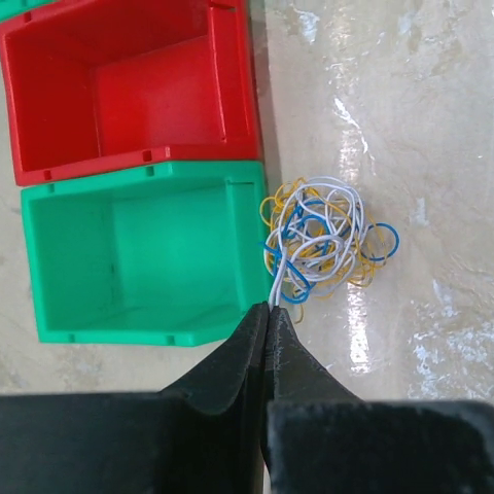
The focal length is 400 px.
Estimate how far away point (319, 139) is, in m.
0.299
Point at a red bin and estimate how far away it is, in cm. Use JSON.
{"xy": [118, 84], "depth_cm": 35.0}
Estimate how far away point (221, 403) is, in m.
0.069
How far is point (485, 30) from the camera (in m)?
0.256
